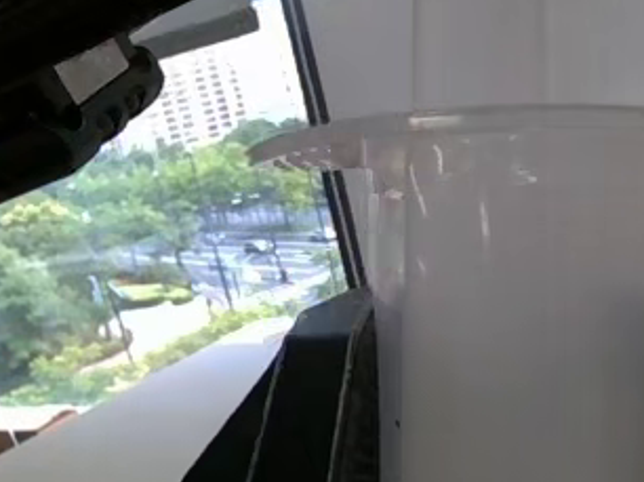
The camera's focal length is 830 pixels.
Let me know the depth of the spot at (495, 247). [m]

Maybe 0.077 m.

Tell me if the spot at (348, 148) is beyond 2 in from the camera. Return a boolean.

true

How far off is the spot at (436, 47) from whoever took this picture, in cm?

I'd say 8.8 cm.

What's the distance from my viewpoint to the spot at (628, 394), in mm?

The depth is 76 mm.

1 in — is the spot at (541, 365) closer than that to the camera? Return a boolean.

false

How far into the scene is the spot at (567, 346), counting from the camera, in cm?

7.6 cm or so.

